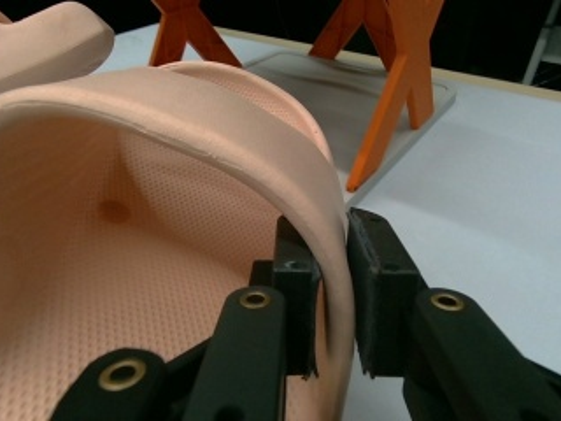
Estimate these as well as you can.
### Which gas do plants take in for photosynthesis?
Carbon dioxide

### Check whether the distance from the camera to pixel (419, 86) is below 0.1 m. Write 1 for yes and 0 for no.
0

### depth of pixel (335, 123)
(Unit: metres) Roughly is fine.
0.34 m.

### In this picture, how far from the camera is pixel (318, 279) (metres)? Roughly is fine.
0.08 m.

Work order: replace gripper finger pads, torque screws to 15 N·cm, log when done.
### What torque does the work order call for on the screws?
It calls for 15 N·cm.

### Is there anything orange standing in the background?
Yes, there are orange crossed legs behind the container.

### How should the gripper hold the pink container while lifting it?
Firm rim grip, lift slowly

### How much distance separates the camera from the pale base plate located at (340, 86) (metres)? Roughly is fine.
0.40 m.

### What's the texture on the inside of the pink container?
It has a fine, regular grid of small dimples.

